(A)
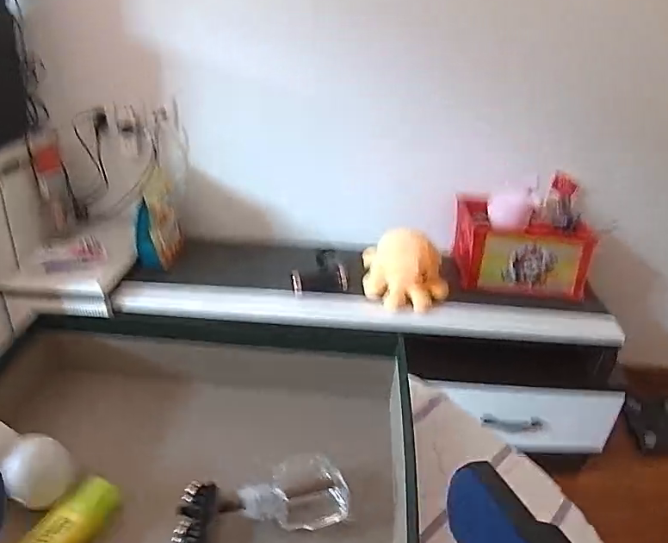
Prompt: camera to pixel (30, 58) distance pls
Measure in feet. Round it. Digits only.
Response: 4

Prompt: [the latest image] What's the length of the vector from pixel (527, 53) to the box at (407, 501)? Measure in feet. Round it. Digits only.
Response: 4

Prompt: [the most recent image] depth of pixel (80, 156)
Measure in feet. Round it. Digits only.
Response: 4

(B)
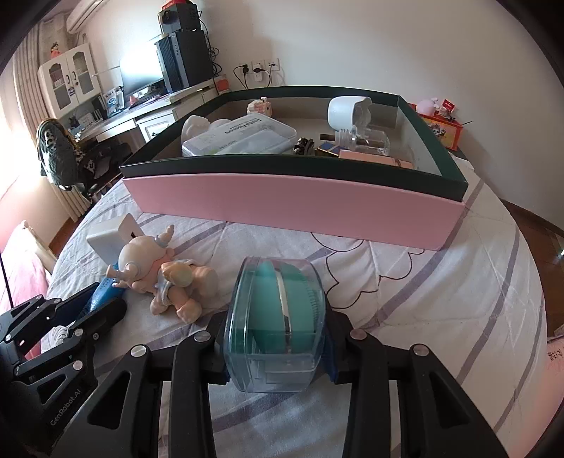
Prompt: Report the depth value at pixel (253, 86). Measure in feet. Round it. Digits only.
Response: 4

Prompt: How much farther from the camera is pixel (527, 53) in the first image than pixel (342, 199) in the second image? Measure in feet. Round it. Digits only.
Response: 4

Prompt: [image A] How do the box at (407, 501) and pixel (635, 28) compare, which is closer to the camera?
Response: box at (407, 501)

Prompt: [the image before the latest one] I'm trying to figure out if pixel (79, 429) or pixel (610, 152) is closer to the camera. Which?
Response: pixel (79, 429)

